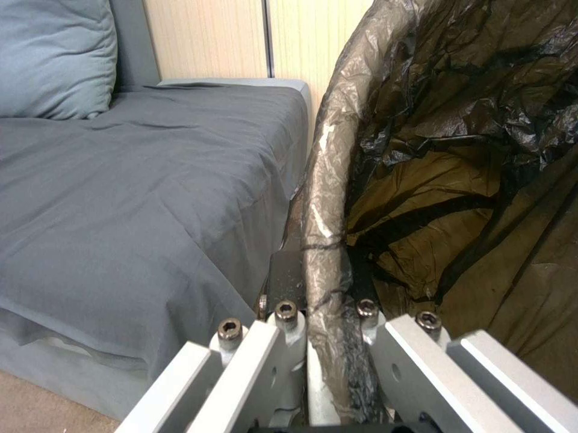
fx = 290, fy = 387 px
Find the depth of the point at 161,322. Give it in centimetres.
33.7 cm.
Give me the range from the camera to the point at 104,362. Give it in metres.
0.392 m.
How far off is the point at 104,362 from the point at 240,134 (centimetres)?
39.4 cm.
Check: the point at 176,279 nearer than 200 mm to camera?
Nope.
